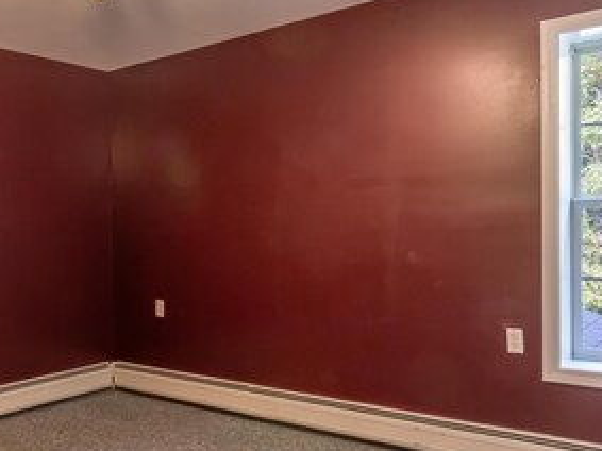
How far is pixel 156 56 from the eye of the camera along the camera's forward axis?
13.8 ft

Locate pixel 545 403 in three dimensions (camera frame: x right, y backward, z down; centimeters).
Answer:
(106, -299, 79)

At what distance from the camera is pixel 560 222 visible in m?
3.00

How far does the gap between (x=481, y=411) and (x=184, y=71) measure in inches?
105

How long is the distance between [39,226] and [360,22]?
231 cm

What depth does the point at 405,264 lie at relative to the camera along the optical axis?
3.37 meters

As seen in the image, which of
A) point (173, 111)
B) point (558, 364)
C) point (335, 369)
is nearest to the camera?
point (558, 364)

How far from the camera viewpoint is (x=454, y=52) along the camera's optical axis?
10.6 feet

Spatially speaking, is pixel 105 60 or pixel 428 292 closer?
pixel 428 292

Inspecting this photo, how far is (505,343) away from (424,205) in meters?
0.76

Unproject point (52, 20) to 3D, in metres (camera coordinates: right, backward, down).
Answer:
(-1.36, -3.37, -1.12)

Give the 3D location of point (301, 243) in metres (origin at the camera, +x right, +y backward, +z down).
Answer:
(-0.02, -3.69, 0.11)

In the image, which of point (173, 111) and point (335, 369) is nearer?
point (335, 369)

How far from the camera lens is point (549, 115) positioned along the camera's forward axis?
2.99 m

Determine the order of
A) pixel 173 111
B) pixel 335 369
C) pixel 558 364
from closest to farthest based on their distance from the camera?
pixel 558 364 → pixel 335 369 → pixel 173 111

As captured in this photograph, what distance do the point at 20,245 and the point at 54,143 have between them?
28.6 inches

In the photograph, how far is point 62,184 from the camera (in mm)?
4131

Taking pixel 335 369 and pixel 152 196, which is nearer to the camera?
pixel 335 369

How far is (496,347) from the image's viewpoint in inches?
123

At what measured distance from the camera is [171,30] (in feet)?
12.2

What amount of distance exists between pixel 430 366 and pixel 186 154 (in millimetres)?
2009

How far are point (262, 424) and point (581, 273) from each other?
183 centimetres

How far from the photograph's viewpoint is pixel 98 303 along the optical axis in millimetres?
4345
